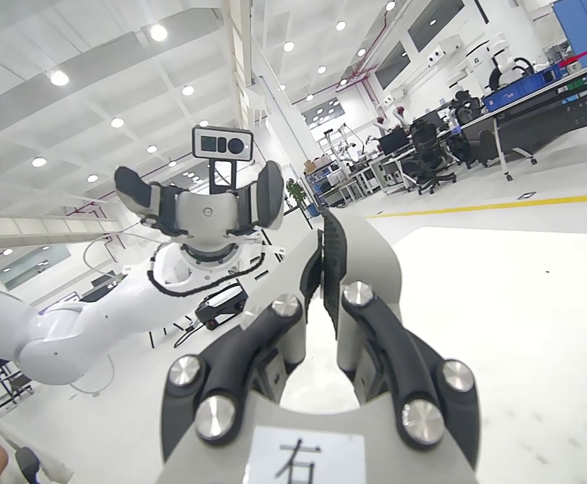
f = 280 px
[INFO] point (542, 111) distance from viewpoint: 230.5 cm
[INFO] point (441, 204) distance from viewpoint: 346.0 cm
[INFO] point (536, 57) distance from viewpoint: 439.5 cm
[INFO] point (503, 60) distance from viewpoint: 322.5 cm
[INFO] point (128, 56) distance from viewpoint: 350.6 cm
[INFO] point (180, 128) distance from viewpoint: 588.3 cm
